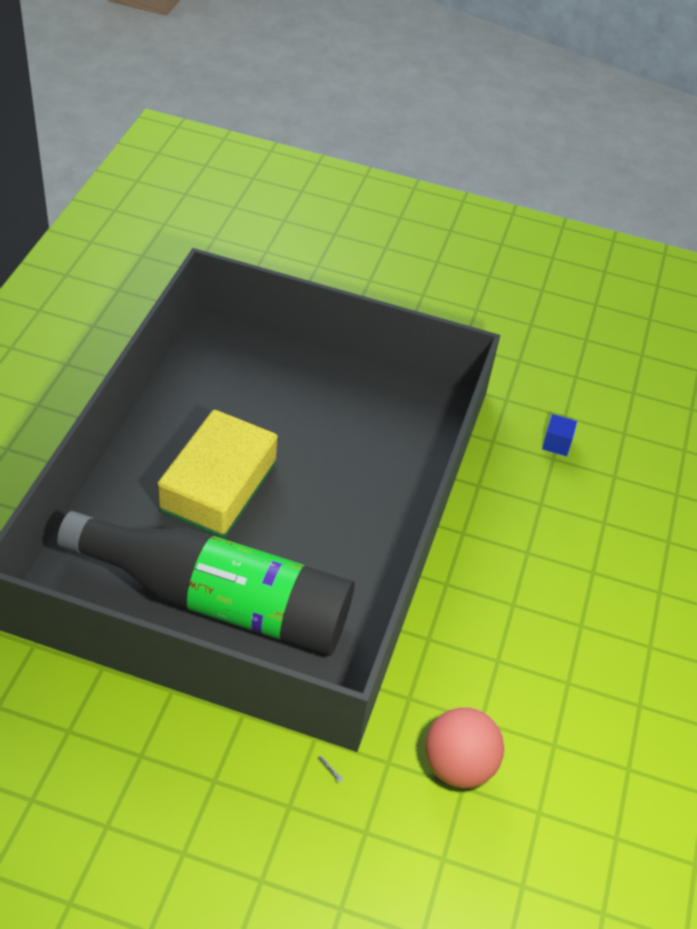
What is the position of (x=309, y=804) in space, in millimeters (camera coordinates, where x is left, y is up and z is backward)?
(28, -241, -852)

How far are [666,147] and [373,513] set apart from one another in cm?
229.4

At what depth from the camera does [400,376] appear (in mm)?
1138

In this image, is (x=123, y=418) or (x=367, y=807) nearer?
(x=367, y=807)

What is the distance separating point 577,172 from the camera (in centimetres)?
290.9

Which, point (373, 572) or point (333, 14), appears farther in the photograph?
point (333, 14)

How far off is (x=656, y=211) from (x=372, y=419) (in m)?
1.95

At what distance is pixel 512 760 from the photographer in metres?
0.89

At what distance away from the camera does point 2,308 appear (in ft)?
3.79

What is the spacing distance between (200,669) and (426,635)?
190 mm

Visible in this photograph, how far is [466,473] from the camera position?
1069 millimetres

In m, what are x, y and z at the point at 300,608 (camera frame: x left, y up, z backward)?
(0.035, -0.107, -0.892)

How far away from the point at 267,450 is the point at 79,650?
9.09 inches

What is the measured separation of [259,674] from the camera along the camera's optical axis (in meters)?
0.84

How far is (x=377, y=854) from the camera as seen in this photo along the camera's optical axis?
0.83 m

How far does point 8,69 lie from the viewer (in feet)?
7.09

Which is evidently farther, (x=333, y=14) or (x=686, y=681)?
(x=333, y=14)
